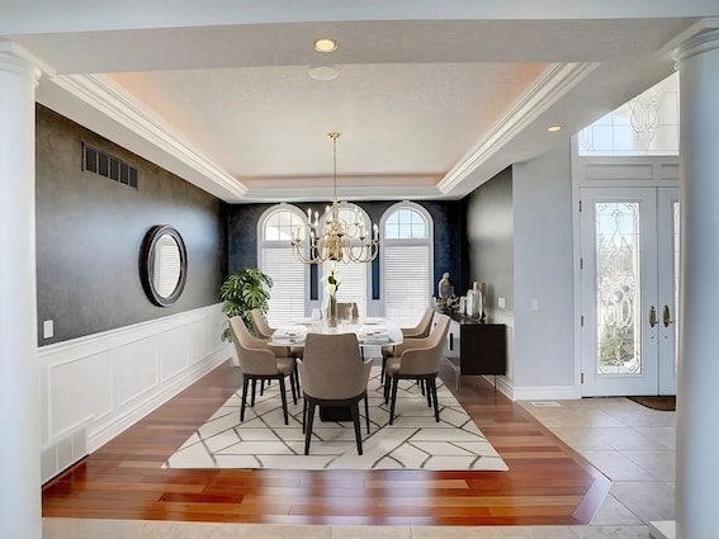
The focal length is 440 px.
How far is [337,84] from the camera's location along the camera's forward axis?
348 cm

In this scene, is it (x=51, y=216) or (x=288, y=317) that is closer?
(x=51, y=216)

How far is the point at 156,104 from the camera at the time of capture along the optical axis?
12.5ft

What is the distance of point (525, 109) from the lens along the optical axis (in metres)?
3.64

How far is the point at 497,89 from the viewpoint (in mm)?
3669

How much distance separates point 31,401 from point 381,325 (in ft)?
11.3

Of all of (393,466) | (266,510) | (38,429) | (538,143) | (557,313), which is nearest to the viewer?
(38,429)

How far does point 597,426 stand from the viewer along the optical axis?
4260mm

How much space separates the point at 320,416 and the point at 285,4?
3.52 m

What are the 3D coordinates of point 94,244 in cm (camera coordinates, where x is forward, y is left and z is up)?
(376, 230, 22)

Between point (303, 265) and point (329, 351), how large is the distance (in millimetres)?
4324

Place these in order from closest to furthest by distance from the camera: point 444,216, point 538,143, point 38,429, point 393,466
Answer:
point 38,429 < point 393,466 < point 538,143 < point 444,216

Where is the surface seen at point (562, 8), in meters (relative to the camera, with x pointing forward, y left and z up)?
(2.14, -0.96, 1.24)

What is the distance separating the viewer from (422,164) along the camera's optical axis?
622cm

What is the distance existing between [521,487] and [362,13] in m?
3.10

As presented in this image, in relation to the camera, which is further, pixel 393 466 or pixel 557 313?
pixel 557 313

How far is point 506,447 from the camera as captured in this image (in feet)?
12.4

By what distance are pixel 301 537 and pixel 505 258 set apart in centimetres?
396

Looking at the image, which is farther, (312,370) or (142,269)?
(142,269)

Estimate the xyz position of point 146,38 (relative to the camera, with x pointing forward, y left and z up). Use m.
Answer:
(2.20, 1.08, 1.16)

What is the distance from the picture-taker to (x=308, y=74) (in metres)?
3.26

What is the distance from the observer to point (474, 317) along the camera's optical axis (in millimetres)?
5891

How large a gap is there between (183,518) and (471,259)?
17.9 ft
